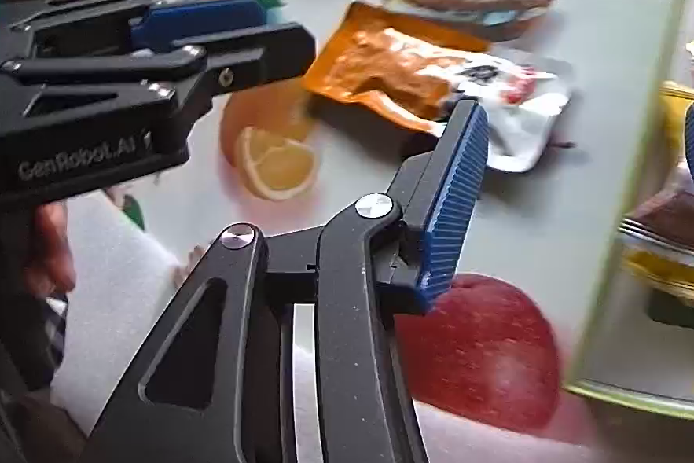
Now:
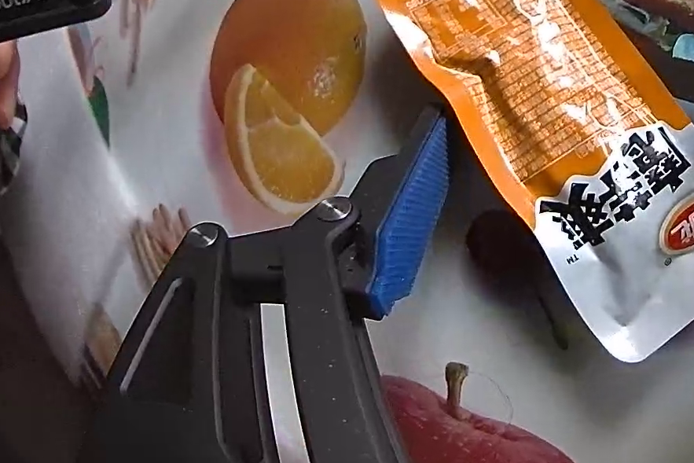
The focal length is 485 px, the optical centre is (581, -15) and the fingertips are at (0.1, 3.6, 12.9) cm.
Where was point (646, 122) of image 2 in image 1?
[475, 52]
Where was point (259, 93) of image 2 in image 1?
[257, 139]
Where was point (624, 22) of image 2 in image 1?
[455, 21]
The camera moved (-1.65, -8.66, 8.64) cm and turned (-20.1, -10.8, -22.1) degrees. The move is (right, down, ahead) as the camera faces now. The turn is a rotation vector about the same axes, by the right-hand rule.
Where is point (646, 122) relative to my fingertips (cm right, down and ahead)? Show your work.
Match in image 1: (475, 52)
Lens distortion: small
With the camera's turn undone = (475, 52) rotated by (20.1, 10.8, 22.1) degrees = (581, -144)
Shift in y = -144 - 122 = -266 px
Pixels from centre = -144 - (-15) = -129 px
Depth = (focal length * move down - pixels from centre * move ahead) / shift = (485 * (-8.66) - (-129) * 8.64) / (-266) = (-4200.1 - (-1114.56)) / (-266) = -3085.54 / (-266) = 11.6 cm
Right of the camera = (x - centre x) * depth / focal length = (646 - 581) * 11.6 / 485 = 1.6 cm
Down from the camera = (y - centre y) * depth / focal length = (122 - (-15)) * 11.6 / 485 = 3.3 cm
Offset = (right, down, depth) - fingertips = (1.6, 3.3, 11.6) - (0.1, 3.6, 12.9) = (1.5, -0.3, -1.3) cm
Is that point where the fingertips would close? yes
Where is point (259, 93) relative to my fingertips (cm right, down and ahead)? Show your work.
Match in image 1: (257, 139)
Lens distortion: noticeable, but triangulation still works here
With the camera's turn undone = (257, 139) rotated by (20.1, 10.8, 22.1) degrees = (377, -140)
Shift in y = -140 - 93 = -233 px
Pixels from centre = -140 - (-15) = -125 px
Depth = (focal length * move down - pixels from centre * move ahead) / shift = (485 * (-8.66) - (-125) * 8.64) / (-233) = (-4200.1 - (-1080)) / (-233) = -3120.1 / (-233) = 13.4 cm
Right of the camera ≈ -10.8 cm
Down from the camera ≈ 3.6 cm
Offset = (right, down, depth) - fingertips = (-10.8, 3.6, 13.4) - (0.1, 3.6, 12.9) = (-10.9, 0.0, 0.5) cm
Is that point where the fingertips would close? no
